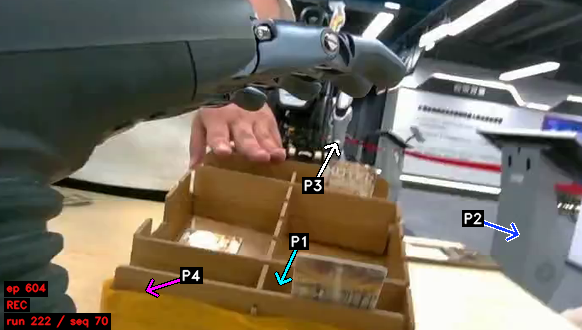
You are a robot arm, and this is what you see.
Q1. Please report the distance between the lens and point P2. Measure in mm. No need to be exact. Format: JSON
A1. {"answer_mm": 1271}

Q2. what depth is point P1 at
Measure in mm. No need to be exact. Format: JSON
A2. {"answer_mm": 248}

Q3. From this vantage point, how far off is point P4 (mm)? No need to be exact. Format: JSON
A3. {"answer_mm": 232}

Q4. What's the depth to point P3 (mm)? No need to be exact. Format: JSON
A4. {"answer_mm": 2065}

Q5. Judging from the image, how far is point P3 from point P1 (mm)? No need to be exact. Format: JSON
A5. {"answer_mm": 1847}

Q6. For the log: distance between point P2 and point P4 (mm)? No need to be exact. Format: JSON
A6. {"answer_mm": 1403}

